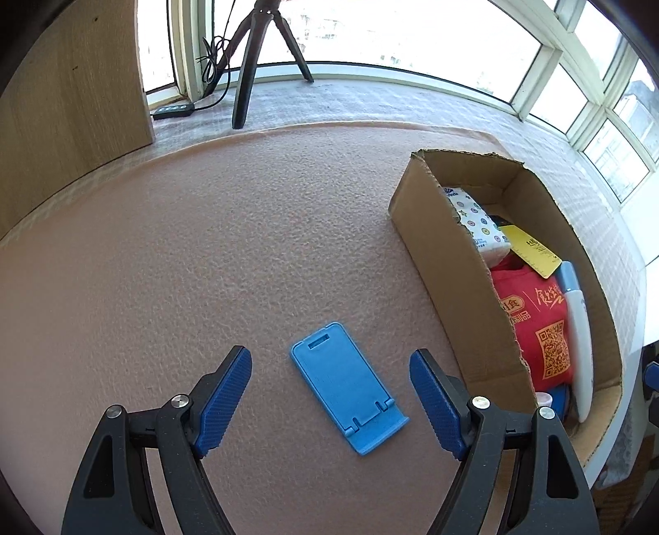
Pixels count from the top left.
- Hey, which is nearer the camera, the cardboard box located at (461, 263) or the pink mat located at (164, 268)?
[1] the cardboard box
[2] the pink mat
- 1
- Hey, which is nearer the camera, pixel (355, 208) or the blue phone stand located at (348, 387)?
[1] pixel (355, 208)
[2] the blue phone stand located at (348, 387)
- 2
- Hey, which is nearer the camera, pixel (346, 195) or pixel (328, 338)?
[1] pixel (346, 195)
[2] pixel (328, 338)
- 2
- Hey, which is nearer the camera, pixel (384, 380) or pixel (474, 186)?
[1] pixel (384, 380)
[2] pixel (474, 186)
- 1
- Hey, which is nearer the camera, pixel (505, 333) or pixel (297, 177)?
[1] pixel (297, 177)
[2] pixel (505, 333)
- 2
